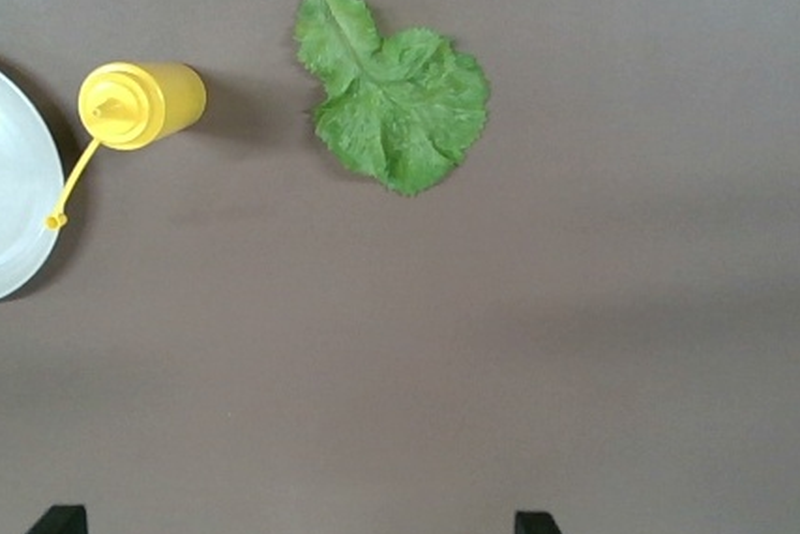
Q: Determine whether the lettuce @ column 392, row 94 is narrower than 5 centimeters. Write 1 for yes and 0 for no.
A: 0
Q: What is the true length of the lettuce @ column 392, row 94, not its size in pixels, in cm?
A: 14.7 centimeters end to end.
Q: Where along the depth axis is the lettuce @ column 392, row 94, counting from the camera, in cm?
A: 51.7 centimeters, roughly.
